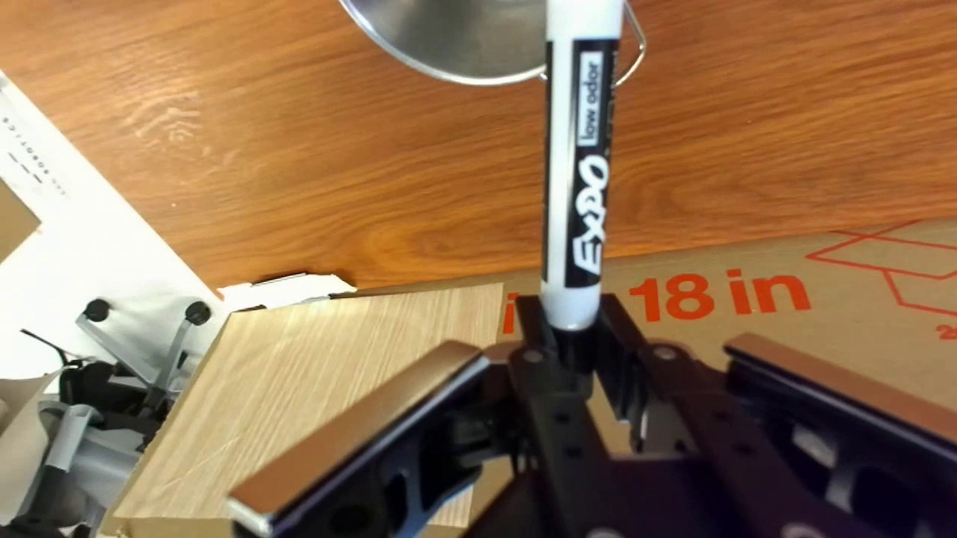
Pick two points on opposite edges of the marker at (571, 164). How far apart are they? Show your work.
Physical size ≈ 1.5 cm
Endpoints: (546, 164), (608, 165)
Apparent size = √((608 − 546)² + (165 − 164)²) = 62 px
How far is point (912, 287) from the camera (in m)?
0.260
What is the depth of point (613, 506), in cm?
7.4
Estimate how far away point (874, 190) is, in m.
0.266
